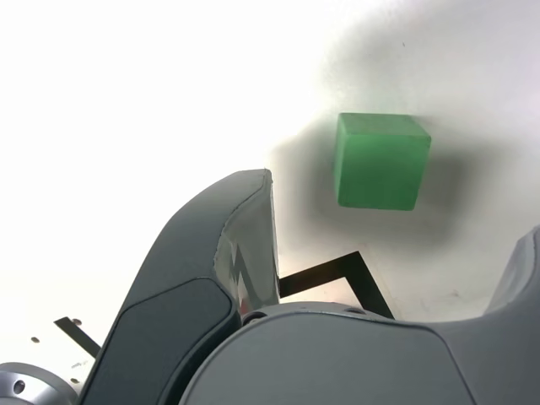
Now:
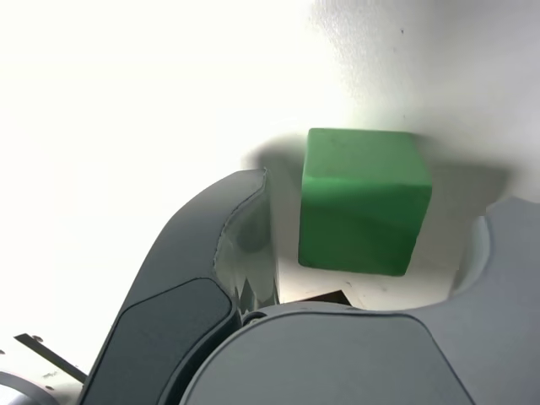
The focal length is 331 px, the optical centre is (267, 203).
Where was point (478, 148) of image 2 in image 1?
[458, 128]
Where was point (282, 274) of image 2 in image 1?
[310, 240]
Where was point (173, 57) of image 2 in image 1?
[243, 63]
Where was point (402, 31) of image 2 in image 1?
[404, 46]
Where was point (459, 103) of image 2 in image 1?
[443, 94]
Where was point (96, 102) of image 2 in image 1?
[179, 96]
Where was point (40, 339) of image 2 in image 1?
[79, 322]
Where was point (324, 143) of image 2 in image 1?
[354, 120]
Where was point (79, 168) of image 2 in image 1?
[154, 150]
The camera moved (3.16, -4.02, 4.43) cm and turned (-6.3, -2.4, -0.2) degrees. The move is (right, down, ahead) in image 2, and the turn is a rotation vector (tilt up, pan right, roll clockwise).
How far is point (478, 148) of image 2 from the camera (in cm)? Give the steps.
Match in image 1: (458, 128)
Lens distortion: small
Corrected for the turn = (458, 128) rotated by (6.3, 2.4, 0.2) degrees = (484, 87)
Parallax in y = 87 − 148 = -61 px
Pixels from centre = 87 − 203 = -116 px
Depth = (focal length × move down − pixels from centre × move ahead) / parallax = (331 × (-4.02) − (-116) × 4.43) / (-61) = (-1330.62 − (-513.88)) / (-61) = -816.74 / (-61) = 13.4 cm
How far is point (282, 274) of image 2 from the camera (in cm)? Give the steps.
Match in image 1: (310, 240)
Lens distortion: small
Corrected for the turn = (310, 240) rotated by (6.3, 2.4, 0.2) degrees = (324, 204)
Parallax in y = 204 − 274 = -70 px
Pixels from centre = 204 − 203 = 1 px
Depth = (focal length × move down − pixels from centre × move ahead) / parallax = (331 × (-4.02) − 1 × 4.43) / (-70) = (-1330.62 − 4.43) / (-70) = -1335.05 / (-70) = 19.1 cm
